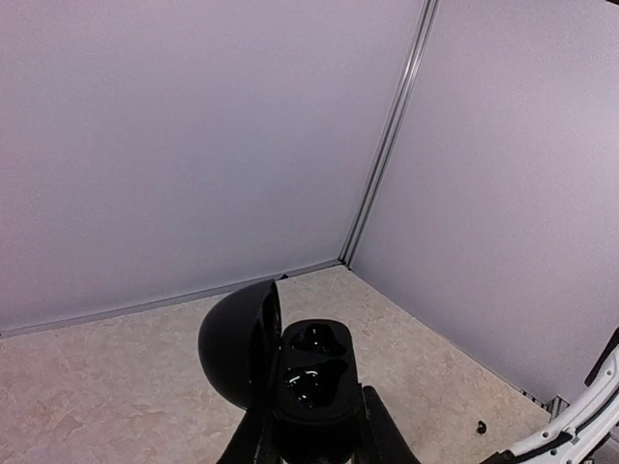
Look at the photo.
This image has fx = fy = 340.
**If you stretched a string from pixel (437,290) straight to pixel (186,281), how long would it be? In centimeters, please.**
~62.9 centimeters

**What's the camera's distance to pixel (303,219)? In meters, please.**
~0.846 meters

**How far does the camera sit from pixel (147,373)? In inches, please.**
~18.0 inches

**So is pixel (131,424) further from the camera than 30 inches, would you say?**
no

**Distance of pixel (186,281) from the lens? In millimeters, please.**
~680 millimeters

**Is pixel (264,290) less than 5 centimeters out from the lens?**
no

